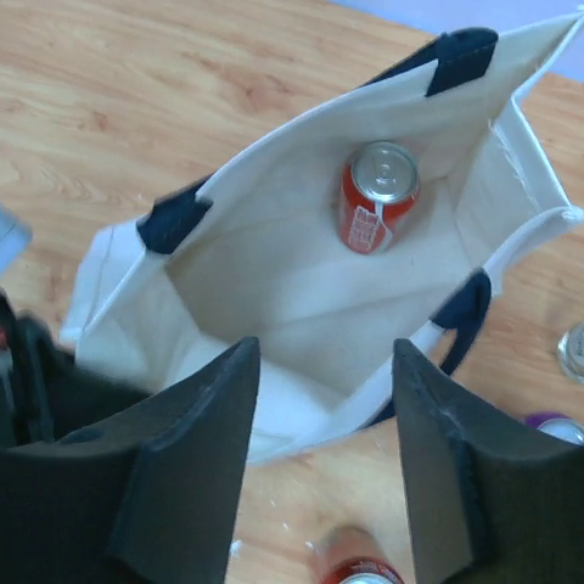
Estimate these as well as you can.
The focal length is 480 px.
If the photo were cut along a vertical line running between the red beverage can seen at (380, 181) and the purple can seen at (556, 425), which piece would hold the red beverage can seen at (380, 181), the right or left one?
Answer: left
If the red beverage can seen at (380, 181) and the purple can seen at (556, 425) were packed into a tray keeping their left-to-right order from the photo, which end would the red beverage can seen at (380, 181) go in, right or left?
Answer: left
